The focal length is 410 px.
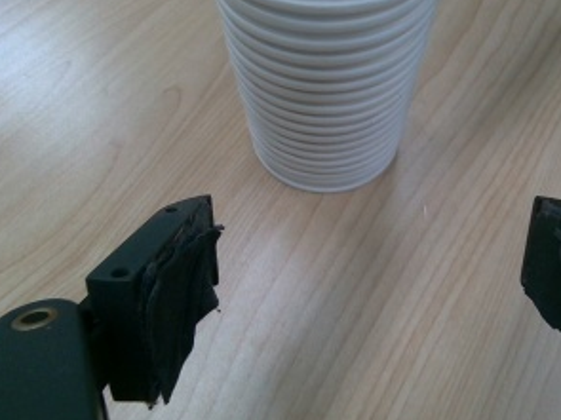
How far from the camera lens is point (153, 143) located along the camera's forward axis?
0.686 ft

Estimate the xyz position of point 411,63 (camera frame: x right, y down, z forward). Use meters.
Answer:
(0.044, -0.049, 0.135)

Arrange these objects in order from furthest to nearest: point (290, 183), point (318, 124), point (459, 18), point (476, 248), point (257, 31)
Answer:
point (459, 18) > point (290, 183) > point (476, 248) > point (318, 124) > point (257, 31)

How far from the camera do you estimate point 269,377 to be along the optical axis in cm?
15.3

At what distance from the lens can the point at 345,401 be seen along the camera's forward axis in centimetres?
14.6

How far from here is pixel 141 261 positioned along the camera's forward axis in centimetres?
7.3

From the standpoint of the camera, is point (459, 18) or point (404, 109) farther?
point (459, 18)

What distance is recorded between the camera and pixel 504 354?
0.15 metres

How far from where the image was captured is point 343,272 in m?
0.17

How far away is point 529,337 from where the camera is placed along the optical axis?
0.15 meters

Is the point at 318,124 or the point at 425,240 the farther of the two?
the point at 425,240

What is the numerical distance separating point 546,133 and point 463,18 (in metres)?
0.09

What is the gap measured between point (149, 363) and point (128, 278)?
0.051ft

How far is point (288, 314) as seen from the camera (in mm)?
163

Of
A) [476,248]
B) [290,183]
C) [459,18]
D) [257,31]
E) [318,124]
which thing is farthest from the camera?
[459,18]

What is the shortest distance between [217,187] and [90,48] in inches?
4.81

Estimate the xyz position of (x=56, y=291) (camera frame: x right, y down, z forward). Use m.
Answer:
(-0.090, 0.033, 0.178)

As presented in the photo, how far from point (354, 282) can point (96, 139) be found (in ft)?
0.47

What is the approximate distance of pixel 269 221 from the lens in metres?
0.18

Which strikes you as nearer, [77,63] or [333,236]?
[333,236]

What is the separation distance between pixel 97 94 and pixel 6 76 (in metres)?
0.05

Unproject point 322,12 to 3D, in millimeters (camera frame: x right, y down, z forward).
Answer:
(11, -51, 106)

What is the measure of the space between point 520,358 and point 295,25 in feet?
0.46
